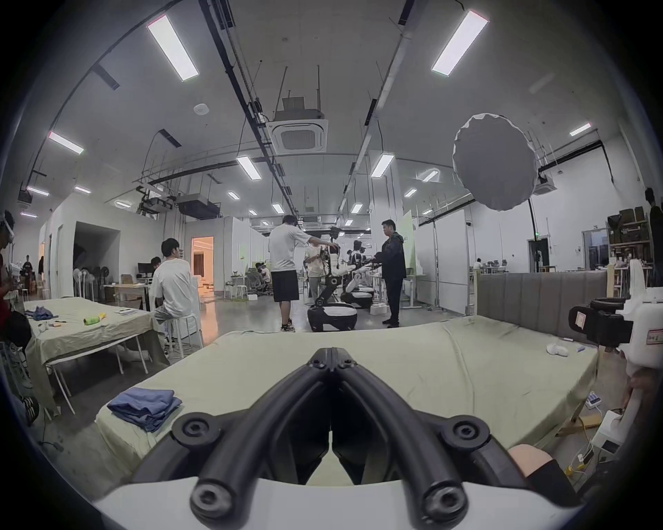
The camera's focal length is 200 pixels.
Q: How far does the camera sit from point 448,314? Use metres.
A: Its depth is about 3.197 metres.
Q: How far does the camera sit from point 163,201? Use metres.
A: Its depth is about 5.277 metres.
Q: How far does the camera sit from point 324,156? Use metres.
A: Its depth is about 6.691 metres.
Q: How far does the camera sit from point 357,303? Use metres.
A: Its depth is about 4.345 metres.
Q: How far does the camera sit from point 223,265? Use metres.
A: Its depth is about 6.875 metres.
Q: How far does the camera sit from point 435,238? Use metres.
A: Its depth is about 3.630 metres.
